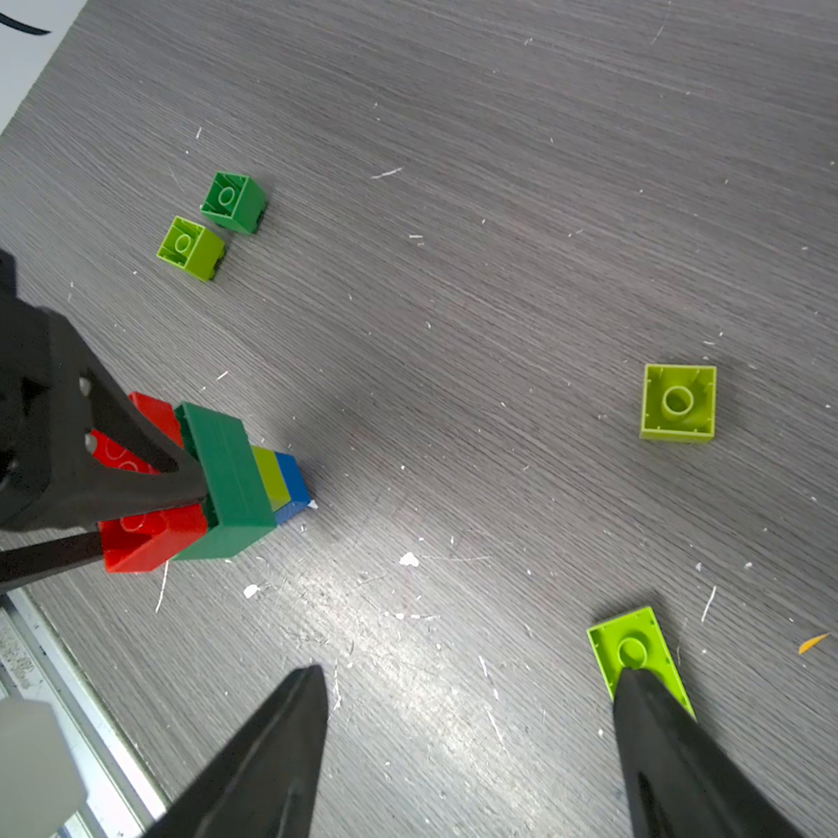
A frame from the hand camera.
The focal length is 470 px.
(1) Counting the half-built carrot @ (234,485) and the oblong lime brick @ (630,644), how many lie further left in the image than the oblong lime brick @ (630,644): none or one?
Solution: one
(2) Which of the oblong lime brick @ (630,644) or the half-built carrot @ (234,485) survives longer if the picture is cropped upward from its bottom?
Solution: the half-built carrot
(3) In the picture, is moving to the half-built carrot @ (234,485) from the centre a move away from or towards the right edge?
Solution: away from
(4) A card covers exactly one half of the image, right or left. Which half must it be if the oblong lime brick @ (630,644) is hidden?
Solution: right
